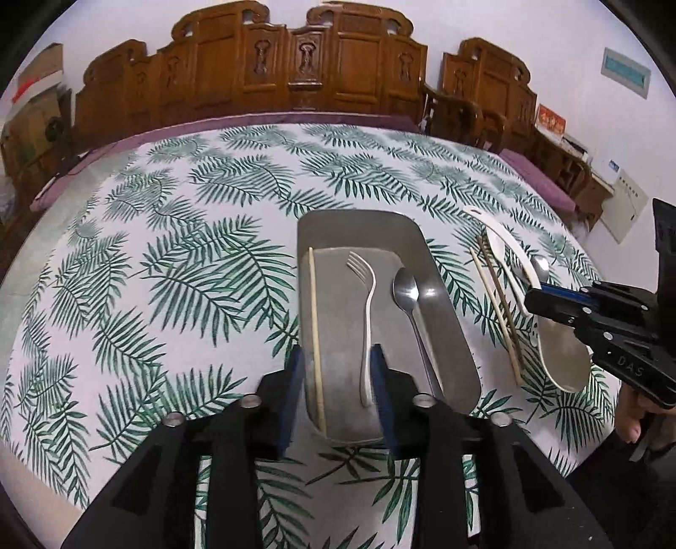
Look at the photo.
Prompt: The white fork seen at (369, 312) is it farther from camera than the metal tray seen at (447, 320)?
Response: Yes.

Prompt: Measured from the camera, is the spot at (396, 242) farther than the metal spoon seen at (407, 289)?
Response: Yes.

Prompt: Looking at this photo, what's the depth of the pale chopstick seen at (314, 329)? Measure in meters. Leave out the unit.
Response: 0.226

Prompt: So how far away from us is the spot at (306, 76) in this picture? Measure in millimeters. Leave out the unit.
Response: 936

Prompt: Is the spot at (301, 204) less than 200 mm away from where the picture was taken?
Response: No.

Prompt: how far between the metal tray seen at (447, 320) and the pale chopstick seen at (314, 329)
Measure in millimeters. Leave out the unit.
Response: 115

